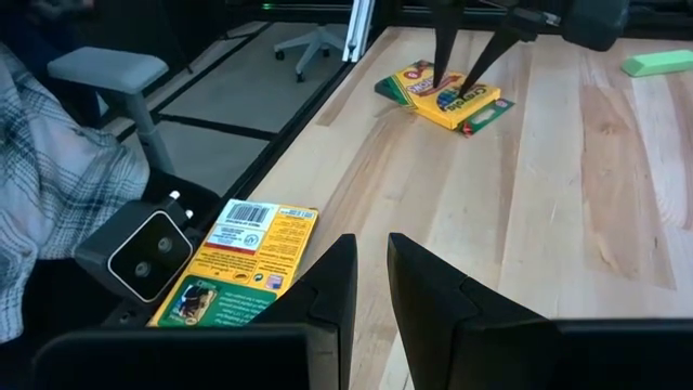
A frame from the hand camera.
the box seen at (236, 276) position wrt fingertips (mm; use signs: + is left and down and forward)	76, 68, 89
